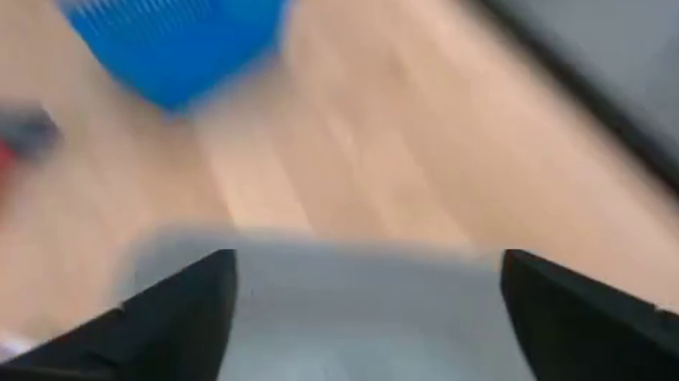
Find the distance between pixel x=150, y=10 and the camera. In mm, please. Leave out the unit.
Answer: 388
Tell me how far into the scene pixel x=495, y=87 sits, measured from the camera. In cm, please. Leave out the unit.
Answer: 41.4
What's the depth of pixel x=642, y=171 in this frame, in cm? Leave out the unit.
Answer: 36.6
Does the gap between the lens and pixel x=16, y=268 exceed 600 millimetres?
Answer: No
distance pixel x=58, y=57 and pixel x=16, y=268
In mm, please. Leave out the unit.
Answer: 206
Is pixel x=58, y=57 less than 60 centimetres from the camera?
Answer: Yes
